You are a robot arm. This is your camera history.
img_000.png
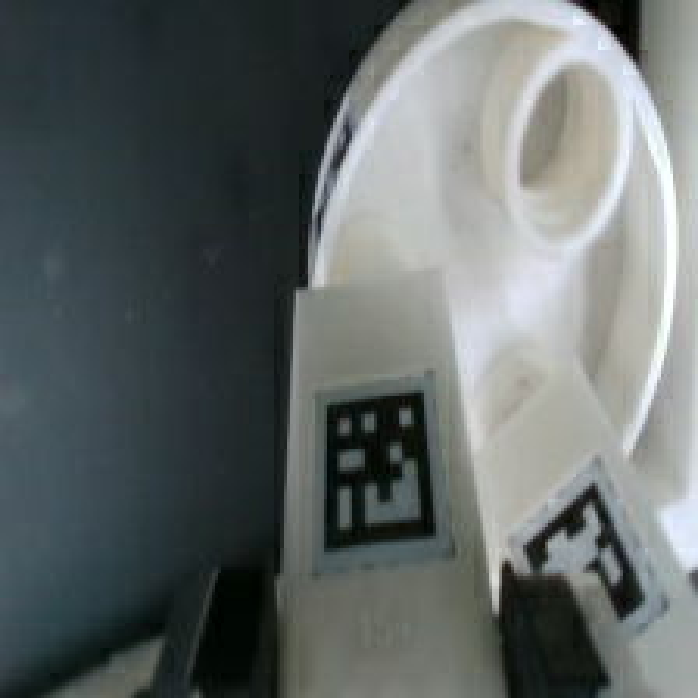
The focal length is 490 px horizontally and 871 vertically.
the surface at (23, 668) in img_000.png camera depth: 18.4cm
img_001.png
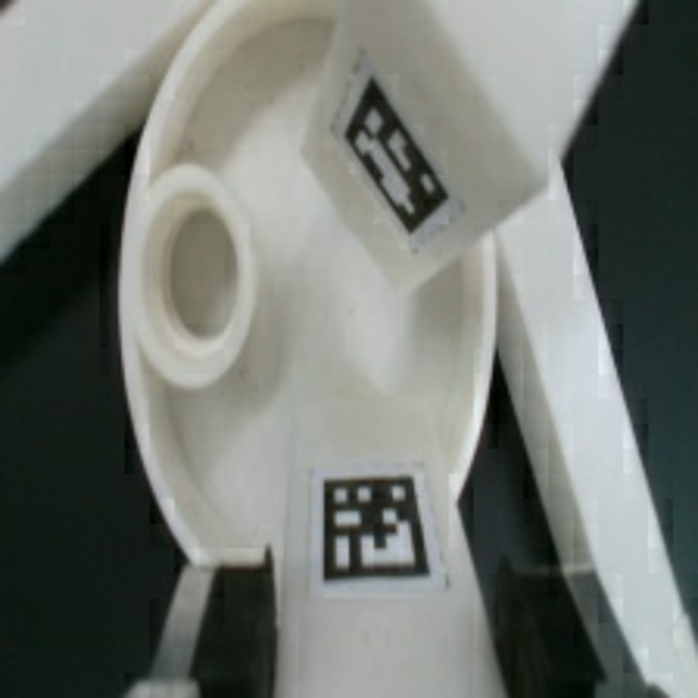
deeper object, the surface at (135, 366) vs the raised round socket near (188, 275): the raised round socket near (188, 275)
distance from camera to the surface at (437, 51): 7.5cm
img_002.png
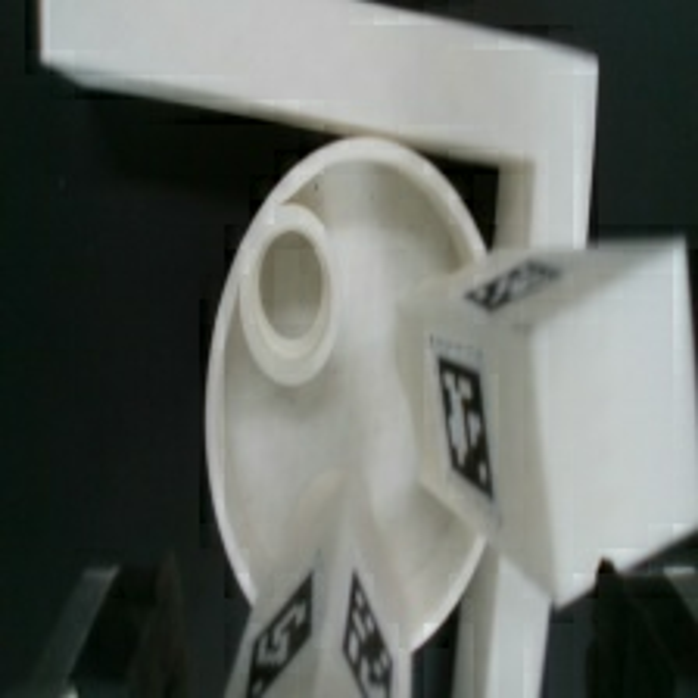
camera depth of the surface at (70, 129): 17.1cm
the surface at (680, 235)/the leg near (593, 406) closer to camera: the leg near (593, 406)
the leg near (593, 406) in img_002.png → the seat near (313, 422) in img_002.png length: 10.2cm
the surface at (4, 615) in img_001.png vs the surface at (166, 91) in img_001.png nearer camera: the surface at (166, 91) in img_001.png
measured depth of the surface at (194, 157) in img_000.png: 14.4cm
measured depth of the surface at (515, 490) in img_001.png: 17.3cm
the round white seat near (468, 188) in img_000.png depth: 14.6cm
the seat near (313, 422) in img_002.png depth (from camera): 18.1cm
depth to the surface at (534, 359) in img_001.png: 14.1cm
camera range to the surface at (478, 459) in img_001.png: 17.1cm
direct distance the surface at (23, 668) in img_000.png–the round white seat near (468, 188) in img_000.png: 18.7cm
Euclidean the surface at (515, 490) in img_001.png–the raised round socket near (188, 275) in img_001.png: 11.7cm
